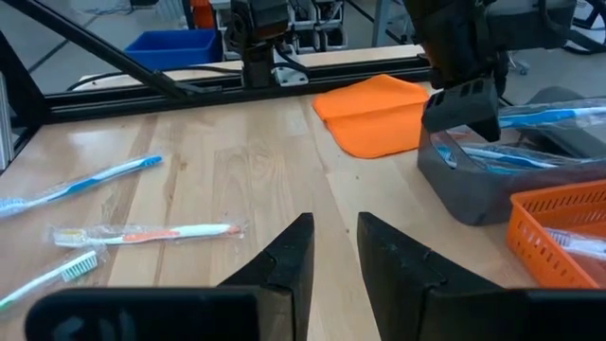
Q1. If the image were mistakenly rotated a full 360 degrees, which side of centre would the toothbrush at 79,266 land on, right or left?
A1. left

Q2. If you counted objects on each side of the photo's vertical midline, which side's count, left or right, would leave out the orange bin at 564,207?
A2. left

